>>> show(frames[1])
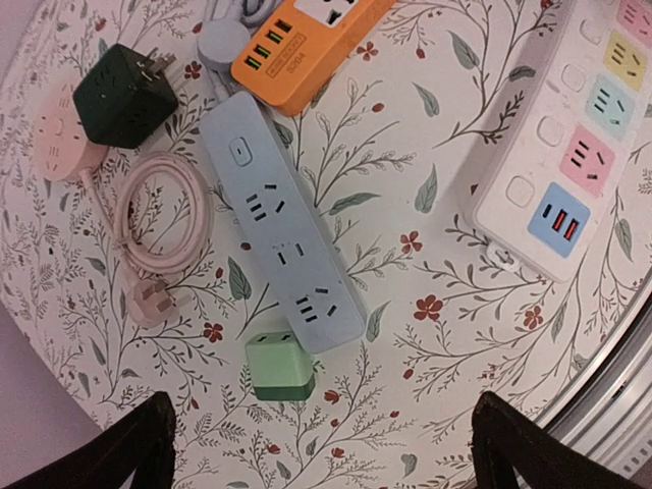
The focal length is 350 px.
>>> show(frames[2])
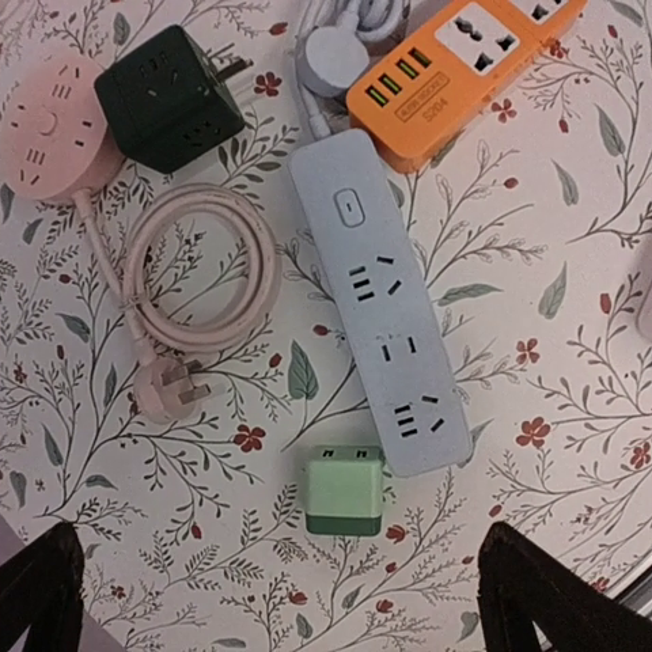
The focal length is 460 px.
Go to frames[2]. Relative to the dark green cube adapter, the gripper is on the right.
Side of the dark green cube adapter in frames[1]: left.
